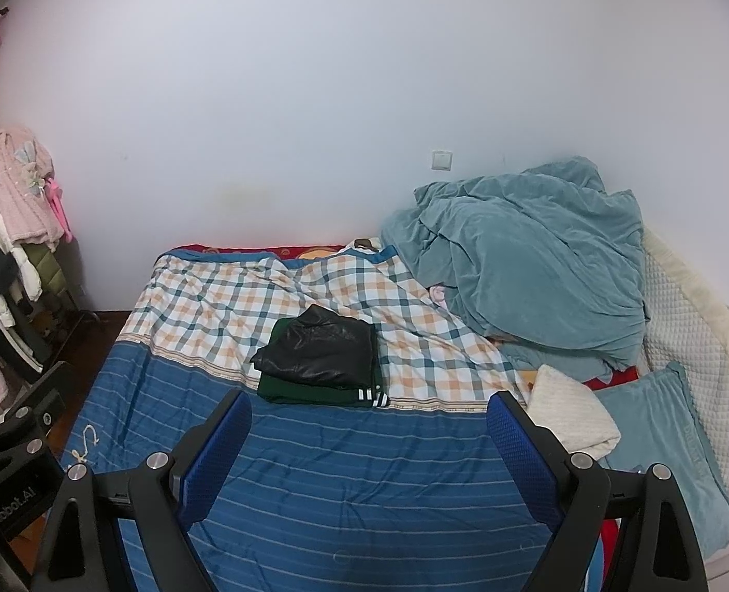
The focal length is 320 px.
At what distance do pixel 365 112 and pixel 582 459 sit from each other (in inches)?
44.60

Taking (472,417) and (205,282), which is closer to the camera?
(472,417)

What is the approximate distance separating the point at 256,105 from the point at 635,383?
5.012 feet

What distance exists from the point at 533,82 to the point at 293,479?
1.421 m

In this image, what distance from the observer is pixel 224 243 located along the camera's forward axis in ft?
4.214

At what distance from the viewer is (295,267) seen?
117.6 centimetres

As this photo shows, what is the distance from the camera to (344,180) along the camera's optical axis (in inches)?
44.97

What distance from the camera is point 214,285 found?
1.080m

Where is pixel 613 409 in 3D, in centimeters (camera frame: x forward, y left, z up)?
(64.0, -69.0, -30.7)

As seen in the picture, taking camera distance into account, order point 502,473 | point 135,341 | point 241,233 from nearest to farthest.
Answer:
point 502,473 → point 135,341 → point 241,233

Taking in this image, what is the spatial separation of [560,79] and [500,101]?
285 millimetres

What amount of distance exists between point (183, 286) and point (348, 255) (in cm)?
63.3

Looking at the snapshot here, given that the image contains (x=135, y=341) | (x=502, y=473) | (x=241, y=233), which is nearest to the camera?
(x=502, y=473)

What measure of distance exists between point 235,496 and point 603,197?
4.227 ft

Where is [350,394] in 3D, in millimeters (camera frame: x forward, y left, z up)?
(726, 34, -230)

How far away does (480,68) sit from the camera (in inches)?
33.11

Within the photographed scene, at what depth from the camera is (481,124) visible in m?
0.987

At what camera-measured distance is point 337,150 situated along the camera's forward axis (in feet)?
3.488

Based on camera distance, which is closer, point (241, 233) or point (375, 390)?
point (375, 390)

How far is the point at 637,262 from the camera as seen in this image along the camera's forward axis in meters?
0.700

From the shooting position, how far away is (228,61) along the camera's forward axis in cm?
80.0

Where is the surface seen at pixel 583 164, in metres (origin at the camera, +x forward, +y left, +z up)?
(0.908, -0.813, 0.500)

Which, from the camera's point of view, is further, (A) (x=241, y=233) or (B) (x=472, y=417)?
(A) (x=241, y=233)
